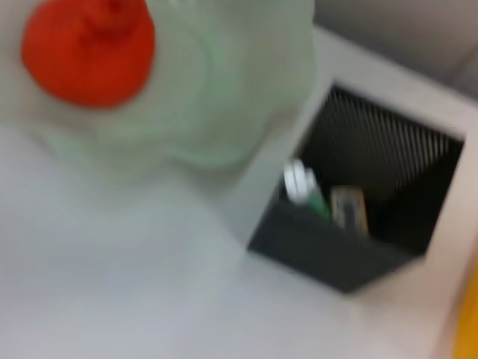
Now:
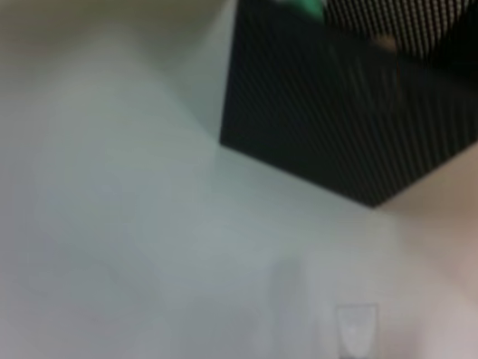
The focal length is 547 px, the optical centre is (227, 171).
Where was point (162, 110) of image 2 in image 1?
[209, 225]
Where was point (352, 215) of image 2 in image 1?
[333, 303]
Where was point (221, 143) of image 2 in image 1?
[248, 249]
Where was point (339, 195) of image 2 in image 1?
[324, 289]
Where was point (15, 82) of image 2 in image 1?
[113, 203]
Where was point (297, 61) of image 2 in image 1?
[304, 227]
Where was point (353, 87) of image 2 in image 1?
[334, 242]
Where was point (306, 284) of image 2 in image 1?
[301, 349]
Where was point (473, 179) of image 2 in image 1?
[413, 282]
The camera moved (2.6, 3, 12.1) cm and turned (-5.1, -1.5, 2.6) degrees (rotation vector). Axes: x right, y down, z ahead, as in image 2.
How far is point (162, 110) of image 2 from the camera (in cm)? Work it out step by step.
Same point in image 1: (209, 225)
Lens distortion: small
Corrected for the turn = (209, 225) rotated by (5.1, 1.5, -2.6) degrees = (225, 177)
Parallax in y = 177 - 110 = 67 px
Pixels from centre = 177 - 171 = 6 px
Depth = (focal length · move down - pixels from centre · move ahead) / parallax = (547 · 3 - 6 · 12.1) / 67 = (1641 - 72.6) / 67 = 1568.4 / 67 = 23.4 cm
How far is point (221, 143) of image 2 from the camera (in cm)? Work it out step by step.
Same point in image 1: (248, 249)
Lens distortion: small
Corrected for the turn = (248, 249) rotated by (5.1, 1.5, -2.6) degrees = (265, 199)
Parallax in y = 199 - 143 = 56 px
Pixels from centre = 199 - 171 = 28 px
Depth = (focal length · move down - pixels from centre · move ahead) / parallax = (547 · 3 - 28 · 12.1) / 56 = (1641 - 338.8) / 56 = 1302.2 / 56 = 23.3 cm
